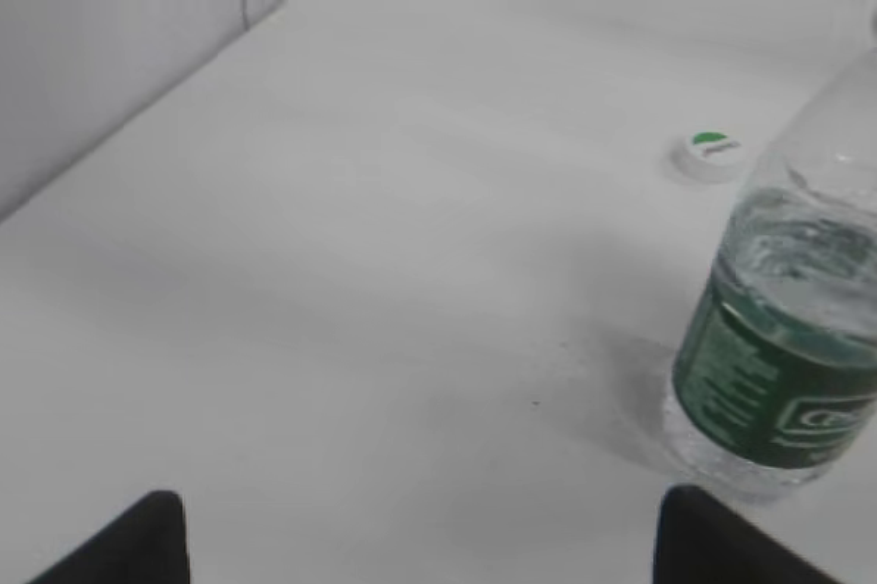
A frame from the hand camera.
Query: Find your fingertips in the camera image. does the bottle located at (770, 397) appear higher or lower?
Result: In the camera image, the bottle located at (770, 397) appears higher than the fingertips.
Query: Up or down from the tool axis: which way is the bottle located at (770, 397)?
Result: Move the gripper down.
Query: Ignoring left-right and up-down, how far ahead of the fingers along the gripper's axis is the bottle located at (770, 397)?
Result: 11.3 centimetres from the fingertips.
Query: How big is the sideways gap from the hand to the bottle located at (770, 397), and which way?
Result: Probably 11.4 centimetres to the right.
